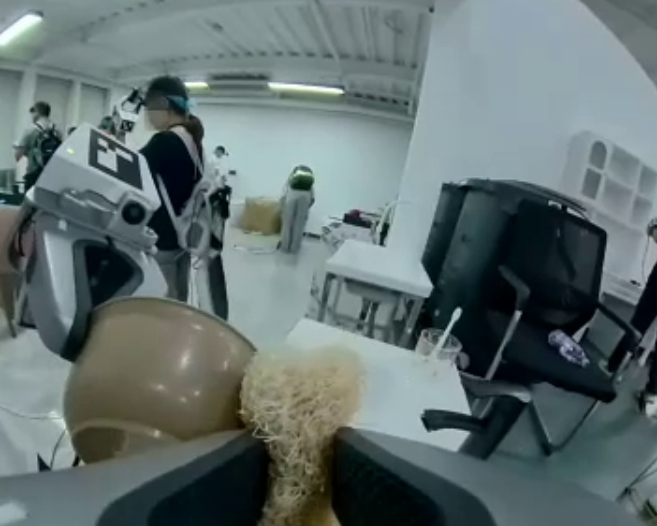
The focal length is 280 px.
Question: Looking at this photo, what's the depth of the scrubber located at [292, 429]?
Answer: The camera is 95 millimetres from the scrubber located at [292, 429].

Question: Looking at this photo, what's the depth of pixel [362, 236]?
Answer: The camera is 2355 millimetres from pixel [362, 236].

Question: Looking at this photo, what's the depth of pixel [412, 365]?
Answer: The camera is 618 millimetres from pixel [412, 365].

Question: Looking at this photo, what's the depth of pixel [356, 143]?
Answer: The camera is 4869 millimetres from pixel [356, 143].

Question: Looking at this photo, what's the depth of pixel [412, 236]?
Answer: The camera is 1931 millimetres from pixel [412, 236].

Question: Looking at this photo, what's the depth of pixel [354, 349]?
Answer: The camera is 651 millimetres from pixel [354, 349].

